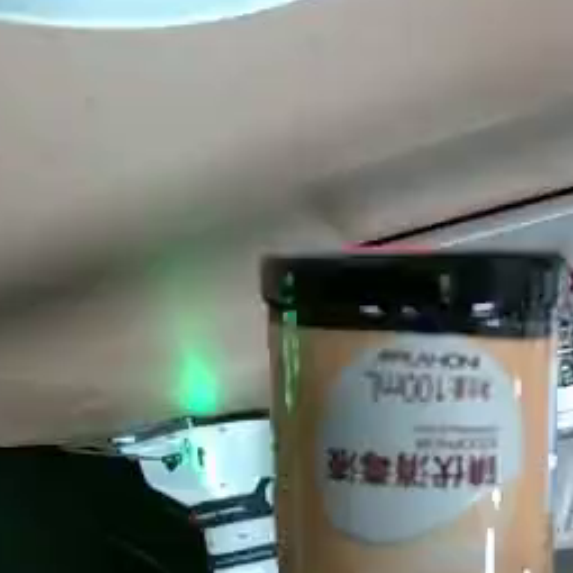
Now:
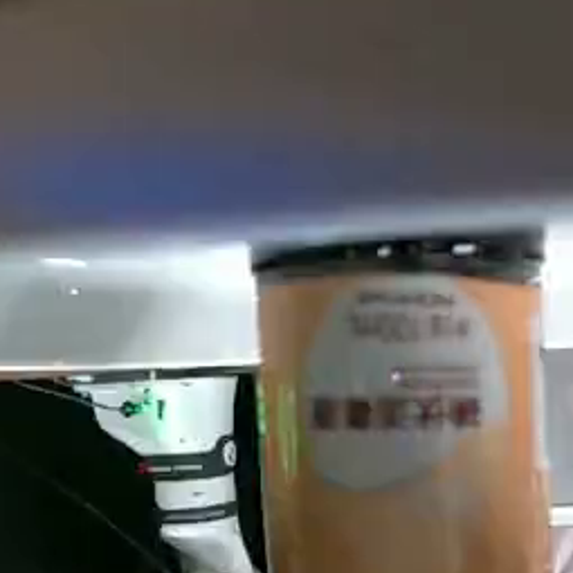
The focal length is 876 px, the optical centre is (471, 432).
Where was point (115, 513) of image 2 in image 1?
[170, 563]
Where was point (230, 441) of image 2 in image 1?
[270, 482]
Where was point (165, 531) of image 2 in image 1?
out of view
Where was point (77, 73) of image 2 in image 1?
out of view
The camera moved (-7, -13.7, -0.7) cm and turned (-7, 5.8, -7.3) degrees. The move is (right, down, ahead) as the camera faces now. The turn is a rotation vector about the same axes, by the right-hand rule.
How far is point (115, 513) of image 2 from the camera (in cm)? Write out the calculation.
Match in image 1: (170, 563)
Lens distortion: small
Corrected for the turn = (170, 563) rotated by (7, -5.8, 7.3) degrees = (62, 412)
Disparity in y = 412 − 513 = -101 px
Pixels from centre = 412 − 432 = -20 px
Depth = (focal length × move down − pixels from centre × move ahead) ÷ disparity = (876 × (-13.7) − (-20) × (-0.7)) ÷ (-101) = (-12001.2 − 14) ÷ (-101) = -12015.2 ÷ (-101) = 119.0 cm
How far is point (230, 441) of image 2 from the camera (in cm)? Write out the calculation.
Match in image 1: (270, 482)
Lens distortion: small
Corrected for the turn = (270, 482) rotated by (7, -5.8, 7.3) degrees = (176, 342)
Disparity in y = 342 − 441 = -99 px
Pixels from centre = 342 − 432 = -90 px
Depth = (focal length × move down − pixels from centre × move ahead) ÷ disparity = (876 × (-13.7) − (-90) × (-0.7)) ÷ (-99) = (-12001.2 − 63) ÷ (-99) = -12064.2 ÷ (-99) = 121.9 cm
